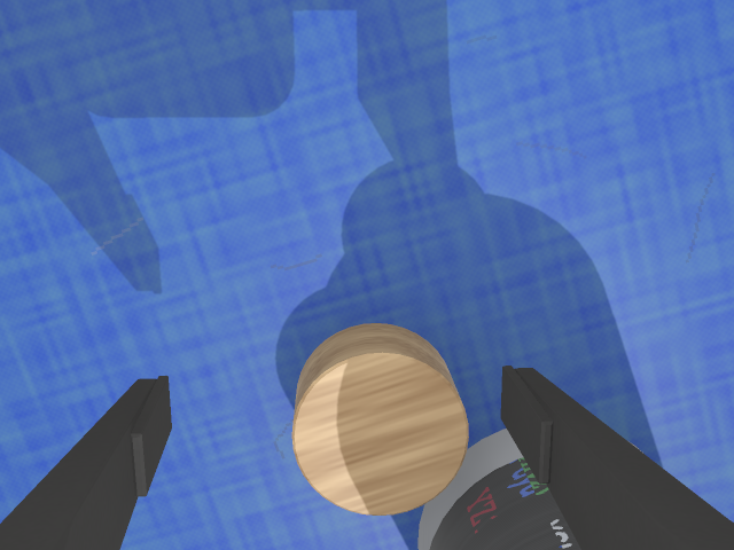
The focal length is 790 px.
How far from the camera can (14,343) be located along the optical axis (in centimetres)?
17.4

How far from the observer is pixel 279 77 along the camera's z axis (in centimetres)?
16.3

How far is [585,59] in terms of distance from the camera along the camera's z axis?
165 millimetres

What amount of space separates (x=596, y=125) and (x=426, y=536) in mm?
98

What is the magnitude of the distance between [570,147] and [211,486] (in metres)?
0.112

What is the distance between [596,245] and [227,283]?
0.267 feet

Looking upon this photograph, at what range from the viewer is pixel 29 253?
0.555 feet

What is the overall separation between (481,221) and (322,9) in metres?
0.056

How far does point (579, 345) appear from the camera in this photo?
0.180 m

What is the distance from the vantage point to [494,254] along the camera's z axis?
0.571 ft

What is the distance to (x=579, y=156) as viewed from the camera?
170 millimetres

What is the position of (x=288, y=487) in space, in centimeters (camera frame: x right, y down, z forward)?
(-1.9, 5.0, 18.5)

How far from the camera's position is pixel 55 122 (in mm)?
163

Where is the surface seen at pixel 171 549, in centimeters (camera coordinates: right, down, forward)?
(-4.7, 6.6, 18.8)
